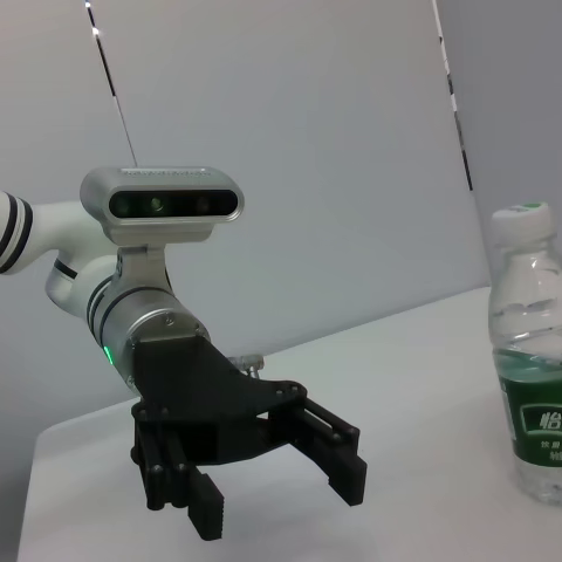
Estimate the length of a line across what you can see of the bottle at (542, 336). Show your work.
True span ≈ 18.0 cm
Edges: (542, 203), (542, 500)
Apparent span = 500 − 203 = 297 px
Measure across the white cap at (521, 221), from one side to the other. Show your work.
True span ≈ 2.3 cm
Edges: (518, 205), (527, 243)
Apparent span = √((527 − 518)² + (243 − 205)²) = 39 px
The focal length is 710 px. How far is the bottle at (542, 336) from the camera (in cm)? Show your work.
Depth = focal length × true span ÷ apparent span = 710 × 18.0 ÷ 297 = 43.0 cm
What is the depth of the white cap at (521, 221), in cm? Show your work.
Depth = focal length × true span ÷ apparent span = 710 × 2.3 ÷ 39 = 41.9 cm
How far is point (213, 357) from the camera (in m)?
0.402
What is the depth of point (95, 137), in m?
0.812
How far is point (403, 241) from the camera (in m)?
0.904
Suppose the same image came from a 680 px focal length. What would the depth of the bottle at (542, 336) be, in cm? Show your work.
Depth = focal length × true span ÷ apparent span = 680 × 18.0 ÷ 297 = 41.2 cm
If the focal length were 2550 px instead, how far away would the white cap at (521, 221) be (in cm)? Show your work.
Depth = focal length × true span ÷ apparent span = 2550 × 2.3 ÷ 39 = 150.4 cm
